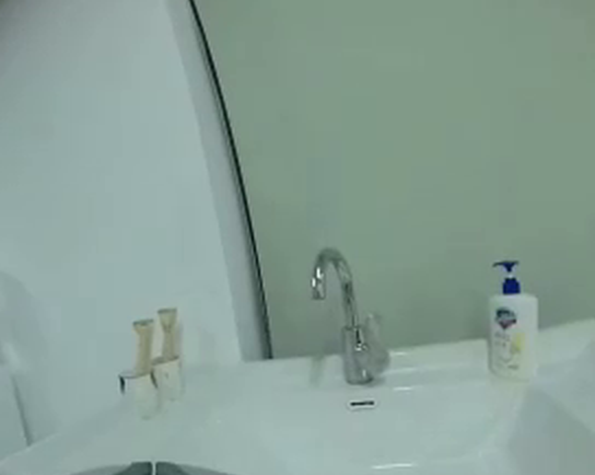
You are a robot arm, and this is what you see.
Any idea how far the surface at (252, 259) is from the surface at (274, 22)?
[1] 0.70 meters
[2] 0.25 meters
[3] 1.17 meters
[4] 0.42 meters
1

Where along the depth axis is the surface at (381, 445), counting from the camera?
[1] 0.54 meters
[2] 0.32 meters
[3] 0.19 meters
1

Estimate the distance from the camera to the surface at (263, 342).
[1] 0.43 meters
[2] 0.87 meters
2

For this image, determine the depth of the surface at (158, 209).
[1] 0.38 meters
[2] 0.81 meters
2

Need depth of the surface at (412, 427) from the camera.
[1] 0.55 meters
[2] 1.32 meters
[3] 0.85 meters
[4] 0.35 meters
1

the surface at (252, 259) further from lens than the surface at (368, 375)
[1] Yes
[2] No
1

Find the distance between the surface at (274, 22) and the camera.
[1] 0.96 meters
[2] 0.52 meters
1

